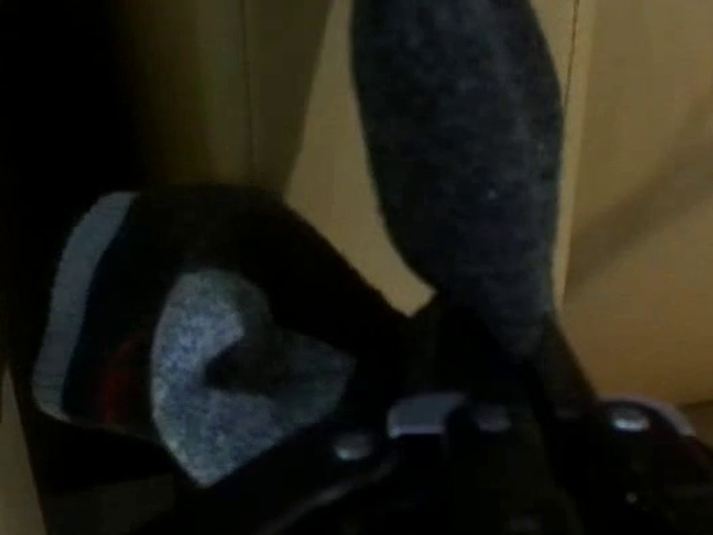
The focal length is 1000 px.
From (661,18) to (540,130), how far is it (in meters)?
0.431

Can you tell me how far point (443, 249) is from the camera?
153mm

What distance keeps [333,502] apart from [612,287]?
544mm

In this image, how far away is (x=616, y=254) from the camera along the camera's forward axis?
24.28 inches

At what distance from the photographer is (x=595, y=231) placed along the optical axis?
1.983 ft

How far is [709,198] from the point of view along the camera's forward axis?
61.3cm

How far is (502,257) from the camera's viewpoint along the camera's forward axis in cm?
15.1

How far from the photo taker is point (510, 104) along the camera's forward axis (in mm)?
143

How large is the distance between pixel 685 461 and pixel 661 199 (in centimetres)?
50.8

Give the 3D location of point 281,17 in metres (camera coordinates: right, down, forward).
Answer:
(-0.019, -0.063, 0.249)

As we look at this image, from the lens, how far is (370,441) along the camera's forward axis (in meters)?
0.121

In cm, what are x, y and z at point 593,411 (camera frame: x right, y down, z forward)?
(3.1, 1.9, 13.3)

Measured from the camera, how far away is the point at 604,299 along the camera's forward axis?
0.634m

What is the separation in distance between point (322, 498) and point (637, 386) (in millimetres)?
608

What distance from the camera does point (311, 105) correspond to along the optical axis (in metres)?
0.262

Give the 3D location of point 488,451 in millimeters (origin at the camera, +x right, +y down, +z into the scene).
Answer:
(16, 22, 120)
